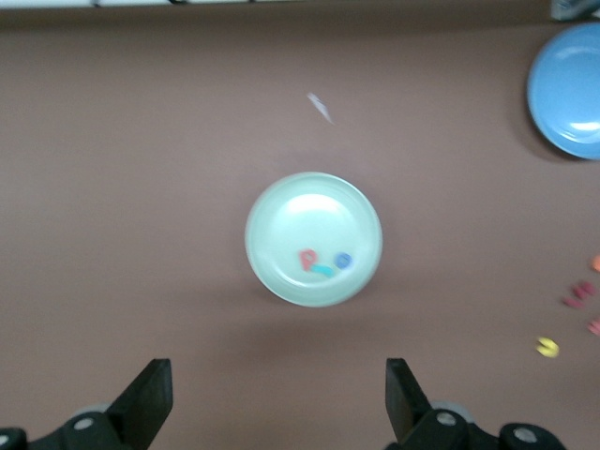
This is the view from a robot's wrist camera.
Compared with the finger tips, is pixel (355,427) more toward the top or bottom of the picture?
bottom
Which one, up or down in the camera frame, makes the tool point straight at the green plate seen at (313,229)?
up
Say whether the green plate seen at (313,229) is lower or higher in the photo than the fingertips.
higher
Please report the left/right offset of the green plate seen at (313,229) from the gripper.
right 2.6 centimeters
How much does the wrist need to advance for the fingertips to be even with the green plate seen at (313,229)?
39.5 centimeters
